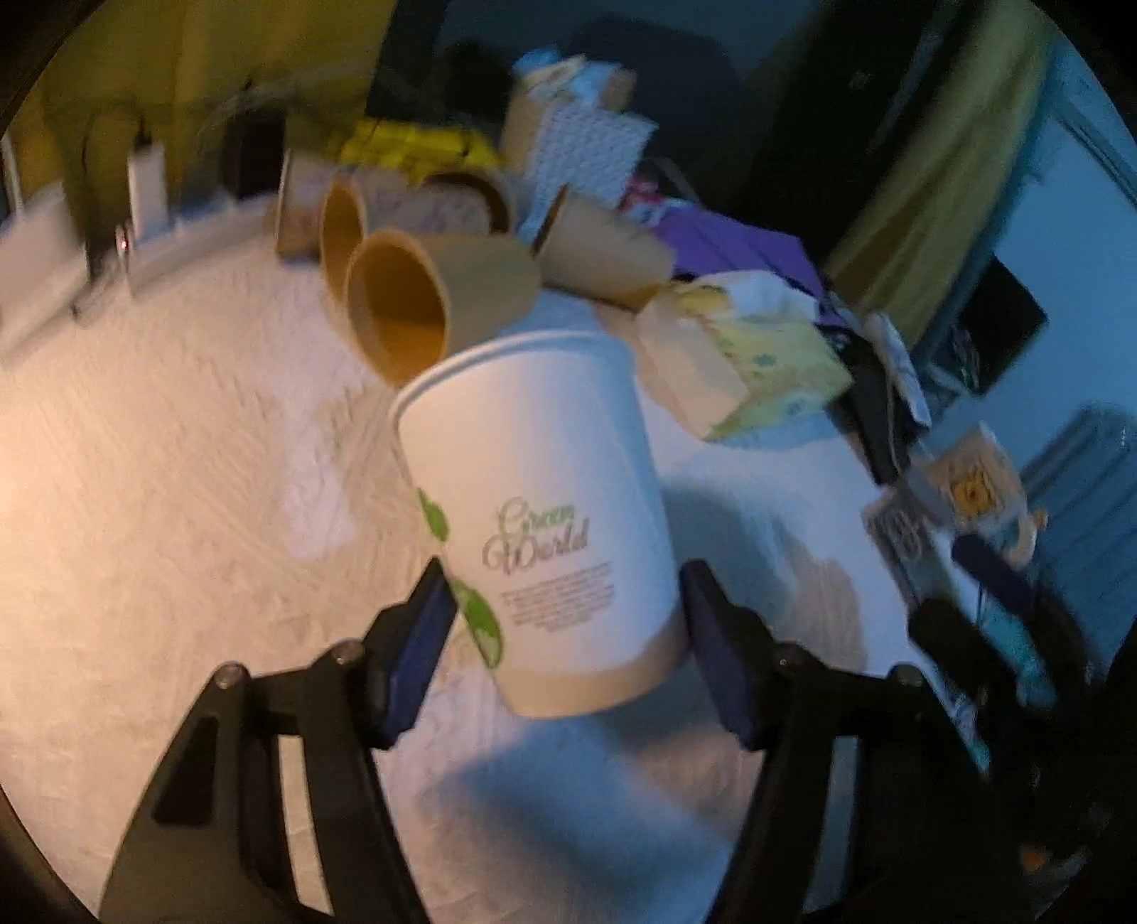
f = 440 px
Operator: is the white paper cup at pixel 523,441 thinner than 2.4 cm across
Robot: no
Operator: Report the depth value at the white paper cup at pixel 523,441. Give it in centimeters. No need to be exact.
Robot: 9 cm
